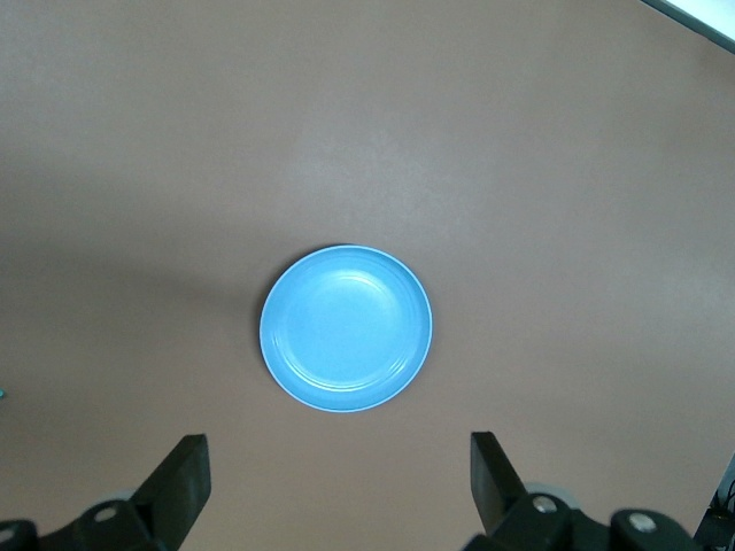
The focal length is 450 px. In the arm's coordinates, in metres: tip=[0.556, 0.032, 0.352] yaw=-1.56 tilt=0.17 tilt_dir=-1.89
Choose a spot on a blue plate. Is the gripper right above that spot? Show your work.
Blue plate: at (346, 320)
Spot straight below the gripper: (307, 279)
Error right in the picture ≈ 0.043 m
Error up in the picture ≈ -0.052 m
Picture right, in the arm's axes = (cos(yaw), sin(yaw)) = (cos(-1.56), sin(-1.56)) = (0.011, -1.000)
Picture up, in the arm's axes = (-sin(yaw), cos(yaw)) = (1.000, 0.011)
Move = error right × picture right + error up × picture up = 0.043 × (0.011, -1.000) + (-0.052) × (1.000, 0.011) = (-0.052, -0.044) m
New position = tip + move = (0.556, 0.032) + (-0.052, -0.044) = (0.504, -0.012) m
Length of the move = √((-0.052)² + (-0.044)²) = 0.068 m
Lined up (within 0.02 m)? 0.068 ≥ 0.02, so no
